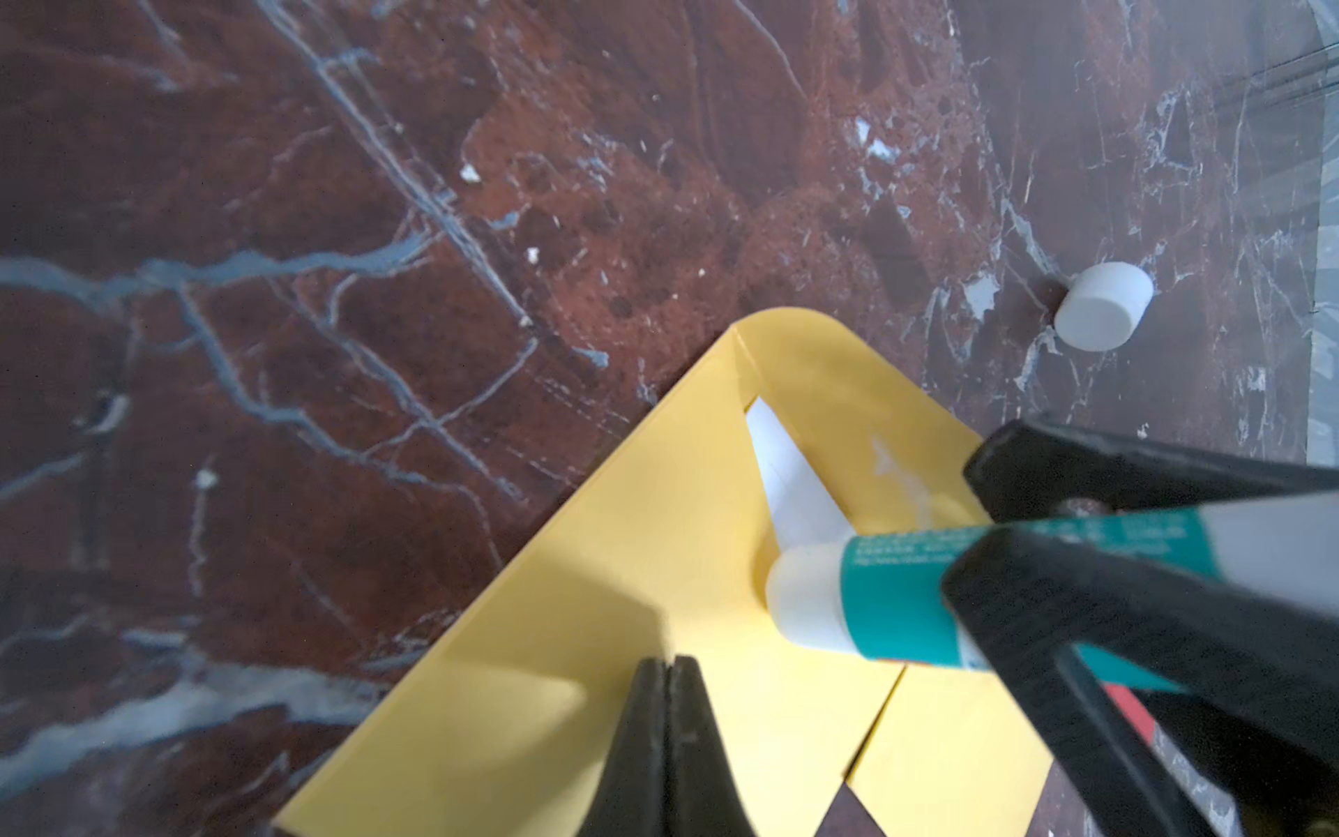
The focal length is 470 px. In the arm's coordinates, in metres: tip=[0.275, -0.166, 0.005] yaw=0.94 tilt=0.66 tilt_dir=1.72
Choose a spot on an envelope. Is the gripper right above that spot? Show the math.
Envelope: at (616, 579)
Going straight down, the gripper lands at: (654, 669)
Offset right in the picture ≈ -0.010 m
Offset up in the picture ≈ 0.020 m
Picture right, in the arm's axes = (cos(yaw), sin(yaw)) = (cos(0.94), sin(0.94)) = (0.590, 0.808)
Picture up, in the arm's axes = (-sin(yaw), cos(yaw)) = (-0.808, 0.590)
Move = offset right · picture right + offset up · picture up = -0.010 · (0.590, 0.808) + 0.020 · (-0.808, 0.590) = (-0.022, 0.004) m
New position = tip + move = (0.275, -0.166) + (-0.022, 0.004) = (0.253, -0.162) m
Distance to move = √((-0.022)² + 0.004²) = 0.022 m
Lined up (within 0.02 m)? 0.022 ≥ 0.02, so no
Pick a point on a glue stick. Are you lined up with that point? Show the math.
Glue stick: at (869, 602)
Going straight down, the gripper lands at: (654, 669)
Offset right in the picture ≈ 0.031 m
Offset up in the picture ≈ 0.017 m
Picture right, in the arm's axes = (cos(yaw), sin(yaw)) = (cos(0.94), sin(0.94)) = (0.590, 0.808)
Picture up, in the arm's axes = (-sin(yaw), cos(yaw)) = (-0.808, 0.590)
Move = offset right · picture right + offset up · picture up = 0.031 · (0.590, 0.808) + 0.017 · (-0.808, 0.590) = (0.005, 0.035) m
New position = tip + move = (0.275, -0.166) + (0.005, 0.035) = (0.280, -0.131) m
Distance to move = √(0.005² + 0.035²) = 0.035 m
Lined up (within 0.02 m)? 0.035 ≥ 0.02, so no
